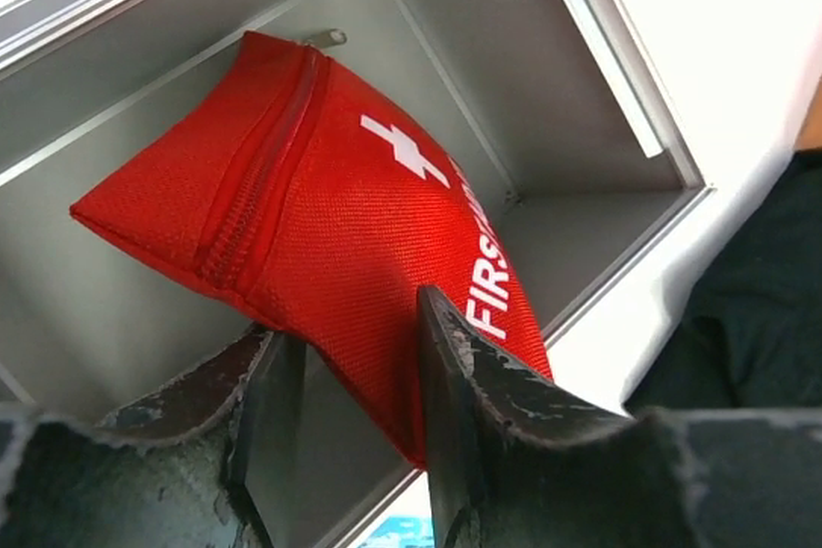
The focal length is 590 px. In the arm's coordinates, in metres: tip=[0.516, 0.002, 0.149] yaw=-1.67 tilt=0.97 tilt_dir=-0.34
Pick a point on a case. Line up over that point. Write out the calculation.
Case: pixel (479, 55)
Spot straight below the gripper: (358, 296)
Offset right in the picture ≈ 0.090 m
Offset up in the picture ≈ 0.100 m
Picture right, in the arm's axes = (cos(yaw), sin(yaw)) = (cos(-1.67), sin(-1.67)) = (-0.099, -0.995)
Picture up, in the arm's axes = (-sin(yaw), cos(yaw)) = (0.995, -0.099)
Move = offset right * picture right + offset up * picture up = 0.090 * (-0.099, -0.995) + 0.100 * (0.995, -0.099) = (0.091, -0.099) m
New position = tip + move = (0.516, 0.002) + (0.091, -0.099) = (0.607, -0.097) m
Length of the move = sqrt(0.091^2 + (-0.099)^2) = 0.134 m
Lined up already (within 0.02 m)? 0.134 >= 0.02, so no
